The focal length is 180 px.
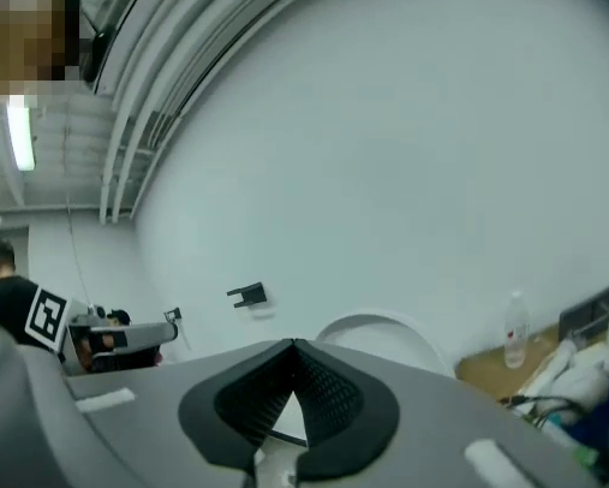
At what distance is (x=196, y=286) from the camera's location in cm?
116.5

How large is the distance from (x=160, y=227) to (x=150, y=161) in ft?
2.398

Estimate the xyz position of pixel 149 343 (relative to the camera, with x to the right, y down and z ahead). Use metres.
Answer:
(-0.178, 0.113, 0.153)

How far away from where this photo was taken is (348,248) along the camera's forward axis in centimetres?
60.8

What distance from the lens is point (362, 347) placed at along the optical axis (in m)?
0.373

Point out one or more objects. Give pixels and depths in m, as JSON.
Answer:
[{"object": "lid", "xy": [388, 338], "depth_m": 0.341}]

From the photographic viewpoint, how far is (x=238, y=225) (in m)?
0.886

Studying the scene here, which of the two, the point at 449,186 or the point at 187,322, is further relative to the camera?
the point at 187,322

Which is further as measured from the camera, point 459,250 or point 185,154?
point 185,154

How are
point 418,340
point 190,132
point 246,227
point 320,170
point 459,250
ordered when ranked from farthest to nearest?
1. point 190,132
2. point 246,227
3. point 320,170
4. point 459,250
5. point 418,340

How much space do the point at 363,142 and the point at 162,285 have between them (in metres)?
2.065

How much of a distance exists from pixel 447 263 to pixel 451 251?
3.6 centimetres

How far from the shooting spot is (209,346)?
1160 millimetres

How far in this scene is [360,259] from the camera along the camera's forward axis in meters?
0.588

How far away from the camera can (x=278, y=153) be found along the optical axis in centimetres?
73.4

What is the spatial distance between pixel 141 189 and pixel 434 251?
2553 millimetres

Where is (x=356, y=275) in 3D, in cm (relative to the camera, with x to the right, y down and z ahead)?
(17.6, 10.7, 59.9)

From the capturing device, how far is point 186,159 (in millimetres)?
1146
